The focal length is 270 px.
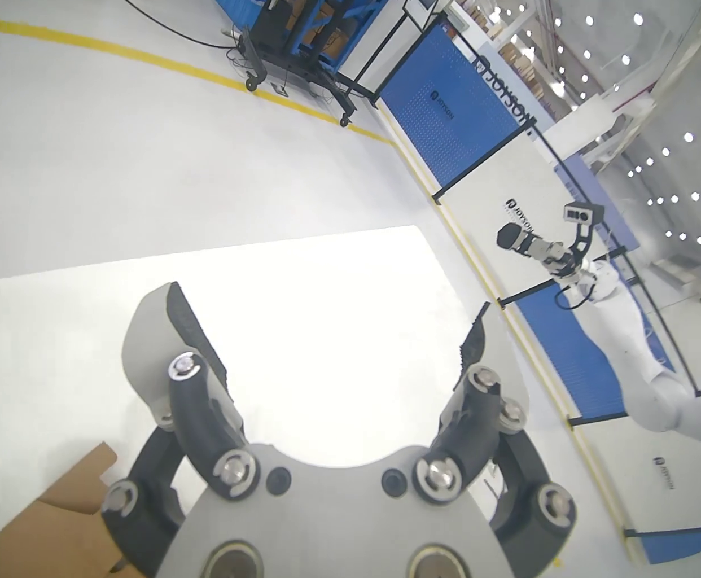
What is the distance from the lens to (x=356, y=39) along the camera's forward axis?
2.54 meters

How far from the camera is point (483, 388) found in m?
0.08

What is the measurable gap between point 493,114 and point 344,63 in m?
1.64

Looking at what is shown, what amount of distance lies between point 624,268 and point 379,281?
3040 millimetres

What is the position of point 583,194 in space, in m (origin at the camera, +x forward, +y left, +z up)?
(2.533, -2.212, 0.895)

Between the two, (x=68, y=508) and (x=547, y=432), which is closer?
(x=68, y=508)

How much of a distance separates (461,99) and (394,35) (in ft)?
3.12

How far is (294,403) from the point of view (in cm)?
33.9

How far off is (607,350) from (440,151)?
3097 millimetres

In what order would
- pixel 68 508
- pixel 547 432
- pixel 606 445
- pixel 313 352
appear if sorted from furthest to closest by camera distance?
pixel 606 445 → pixel 547 432 → pixel 313 352 → pixel 68 508

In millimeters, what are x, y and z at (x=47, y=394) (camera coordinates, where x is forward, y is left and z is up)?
(189, 246, -86)

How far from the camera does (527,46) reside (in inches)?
164.50

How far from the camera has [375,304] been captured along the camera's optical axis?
55.0cm

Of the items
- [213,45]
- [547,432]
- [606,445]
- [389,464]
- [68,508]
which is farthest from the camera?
[606,445]

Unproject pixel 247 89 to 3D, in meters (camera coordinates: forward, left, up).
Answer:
(1.745, 0.692, 1.346)

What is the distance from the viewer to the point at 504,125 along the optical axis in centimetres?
269.5

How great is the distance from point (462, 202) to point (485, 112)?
0.92 meters

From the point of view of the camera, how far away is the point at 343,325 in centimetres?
46.1

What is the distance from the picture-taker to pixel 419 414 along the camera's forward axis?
49.9 cm

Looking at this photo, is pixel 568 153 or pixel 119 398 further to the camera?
pixel 568 153

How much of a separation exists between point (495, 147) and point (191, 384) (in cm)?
344.5

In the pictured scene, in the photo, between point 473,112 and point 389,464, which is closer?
point 389,464

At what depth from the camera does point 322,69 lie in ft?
7.29
